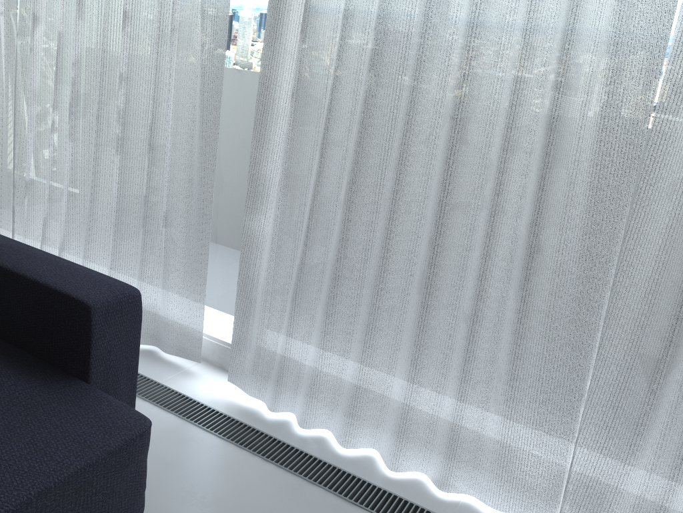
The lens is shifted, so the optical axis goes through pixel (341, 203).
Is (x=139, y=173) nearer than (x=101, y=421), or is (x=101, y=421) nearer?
(x=101, y=421)

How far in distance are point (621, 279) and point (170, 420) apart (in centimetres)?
139

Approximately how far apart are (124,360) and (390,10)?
119 centimetres

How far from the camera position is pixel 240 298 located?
78.8 inches

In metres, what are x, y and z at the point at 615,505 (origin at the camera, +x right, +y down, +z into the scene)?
(0.69, 0.76, 1.48)

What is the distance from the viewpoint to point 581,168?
1466mm

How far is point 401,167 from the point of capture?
1.65m

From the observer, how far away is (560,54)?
4.60 ft

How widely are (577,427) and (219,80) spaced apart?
1.50 m

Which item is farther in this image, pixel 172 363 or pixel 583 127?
pixel 172 363

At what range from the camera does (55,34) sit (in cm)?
239

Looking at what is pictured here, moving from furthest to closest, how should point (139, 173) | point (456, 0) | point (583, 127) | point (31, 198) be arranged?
1. point (31, 198)
2. point (139, 173)
3. point (456, 0)
4. point (583, 127)

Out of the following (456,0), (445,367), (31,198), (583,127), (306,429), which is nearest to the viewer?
(583,127)

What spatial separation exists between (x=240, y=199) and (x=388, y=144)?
69 centimetres

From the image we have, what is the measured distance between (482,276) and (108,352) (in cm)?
100

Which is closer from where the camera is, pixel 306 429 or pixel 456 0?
pixel 456 0

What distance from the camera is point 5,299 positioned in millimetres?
1614

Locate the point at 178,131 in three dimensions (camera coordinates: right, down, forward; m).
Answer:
(-0.58, -0.25, 2.09)

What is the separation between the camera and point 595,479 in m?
1.52

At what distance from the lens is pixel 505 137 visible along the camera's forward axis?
4.95 feet

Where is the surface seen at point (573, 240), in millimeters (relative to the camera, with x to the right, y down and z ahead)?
(586, 93, 1489)

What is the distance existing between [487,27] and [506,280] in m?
0.67

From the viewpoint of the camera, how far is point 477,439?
1.67 metres
